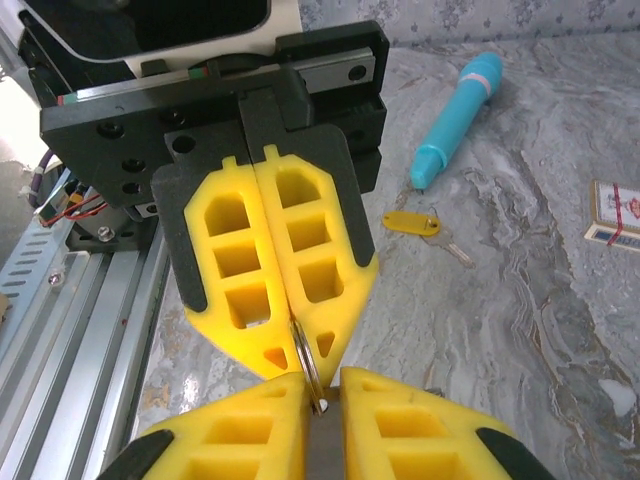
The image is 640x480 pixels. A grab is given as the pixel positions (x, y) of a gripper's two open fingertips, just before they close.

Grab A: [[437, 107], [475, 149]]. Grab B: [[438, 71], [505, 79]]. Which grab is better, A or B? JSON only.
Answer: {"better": "A", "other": "off_balance"}

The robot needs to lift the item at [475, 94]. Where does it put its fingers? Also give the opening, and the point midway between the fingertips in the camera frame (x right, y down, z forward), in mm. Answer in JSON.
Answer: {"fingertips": [[431, 120], [479, 133]], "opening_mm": 53, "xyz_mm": [144, -122, 418]}

